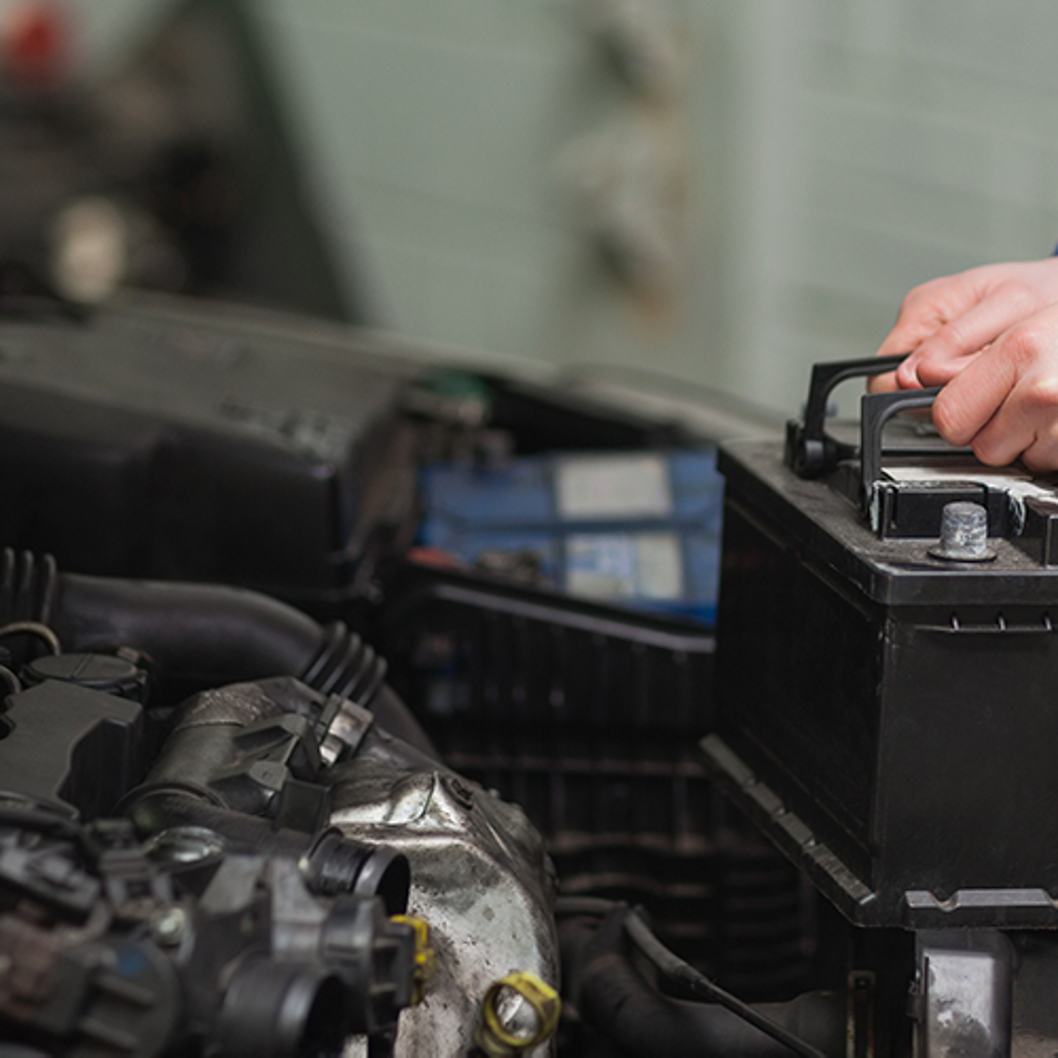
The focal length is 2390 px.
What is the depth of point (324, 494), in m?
1.30
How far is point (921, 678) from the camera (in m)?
0.95
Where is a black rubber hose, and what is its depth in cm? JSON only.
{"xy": [163, 627], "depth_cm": 115.3}
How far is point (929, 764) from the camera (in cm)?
96.0
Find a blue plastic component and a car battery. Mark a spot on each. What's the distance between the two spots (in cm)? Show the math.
Blue plastic component: pixel (589, 523), depth ~ 151.9 cm
Car battery: pixel (982, 680), depth ~ 95.4 cm
Difference in the image plane ~ 16.9 cm
Depth difference = 151.9 - 95.4 = 56.5 cm
Distance = sqrt(difference in the image plane**2 + depth difference**2) = sqrt(16.9**2 + 56.5**2) = 59.0 cm
